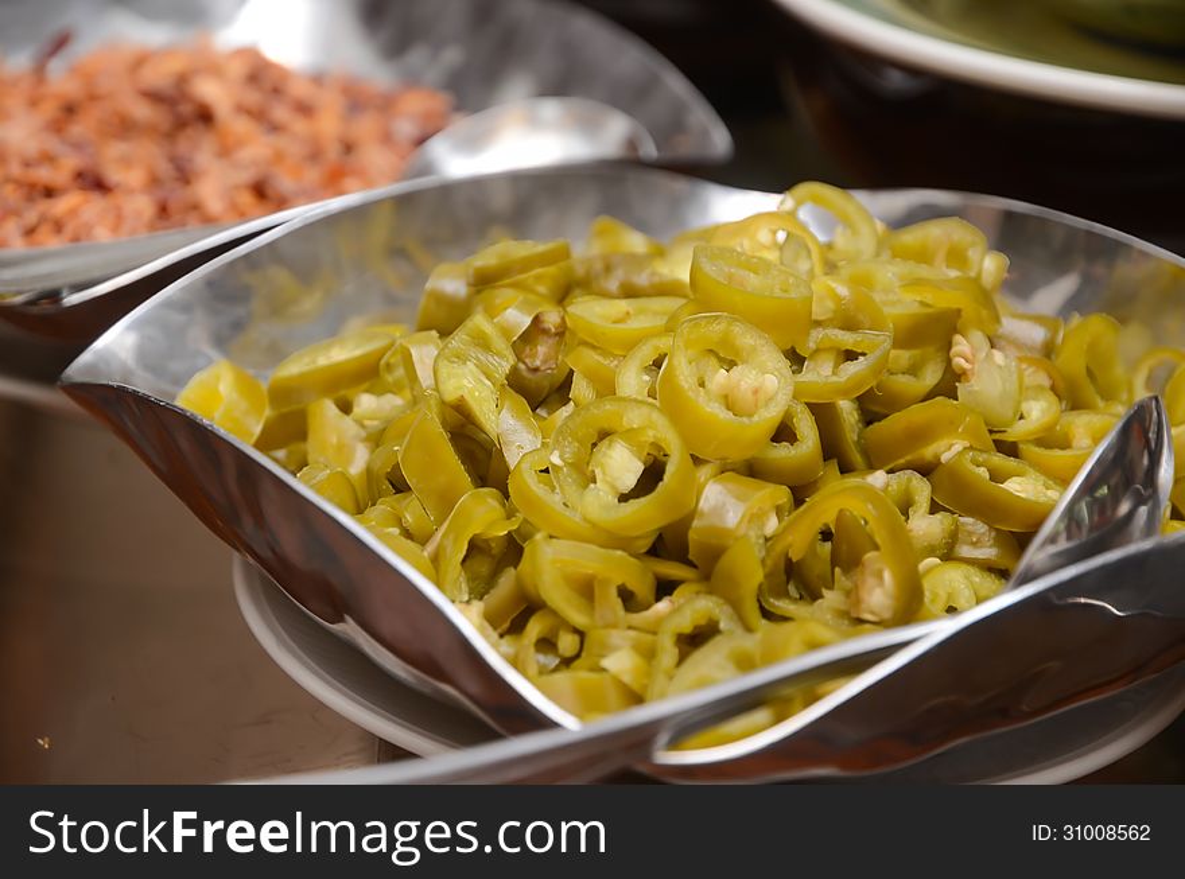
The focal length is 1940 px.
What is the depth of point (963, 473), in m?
0.324
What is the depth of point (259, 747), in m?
0.344
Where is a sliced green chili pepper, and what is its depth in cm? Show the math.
Position in the image: (878, 567)
Edges: (811, 497), (916, 610)
Span in the image = sqrt((916 - 811)^2 + (610 - 497)^2) = 154 px
Real span ≈ 2.4 cm
Depth = focal length * real span / span in the image = 1940 * 2.4 / 154 = 30.2 cm
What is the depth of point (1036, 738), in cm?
31.0
